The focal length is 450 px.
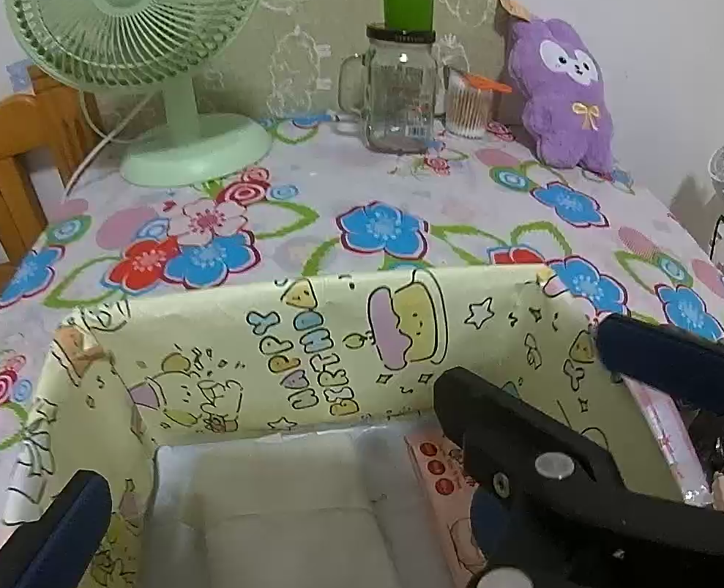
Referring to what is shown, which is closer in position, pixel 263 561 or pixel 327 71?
pixel 263 561

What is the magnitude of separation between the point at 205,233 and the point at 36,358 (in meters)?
0.17

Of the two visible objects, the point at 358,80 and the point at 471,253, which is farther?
the point at 358,80

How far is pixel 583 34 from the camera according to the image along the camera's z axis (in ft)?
1.74

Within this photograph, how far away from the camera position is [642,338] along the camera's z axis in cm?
12.0

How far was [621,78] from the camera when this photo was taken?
0.58m

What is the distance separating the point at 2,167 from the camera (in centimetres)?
48.0

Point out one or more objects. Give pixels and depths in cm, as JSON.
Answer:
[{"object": "yellow cartoon-print box", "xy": [356, 305], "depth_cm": 16.4}, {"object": "folded white towel", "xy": [304, 569], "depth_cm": 14.0}, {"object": "pink wipes pack", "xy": [440, 467], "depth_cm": 19.2}]

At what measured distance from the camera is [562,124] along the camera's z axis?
1.577 feet

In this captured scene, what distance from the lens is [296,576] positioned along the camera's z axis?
0.451 feet

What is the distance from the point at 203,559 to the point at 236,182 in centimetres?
34.8

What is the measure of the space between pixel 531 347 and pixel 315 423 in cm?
10.1

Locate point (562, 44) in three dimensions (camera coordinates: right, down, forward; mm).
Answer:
(273, -329, 483)

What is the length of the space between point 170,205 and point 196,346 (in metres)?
0.28

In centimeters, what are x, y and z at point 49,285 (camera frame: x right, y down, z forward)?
(-24.6, -1.3, 29.7)

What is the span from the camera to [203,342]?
6.12 inches

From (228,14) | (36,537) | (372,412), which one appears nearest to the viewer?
(36,537)

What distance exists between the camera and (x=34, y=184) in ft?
1.75
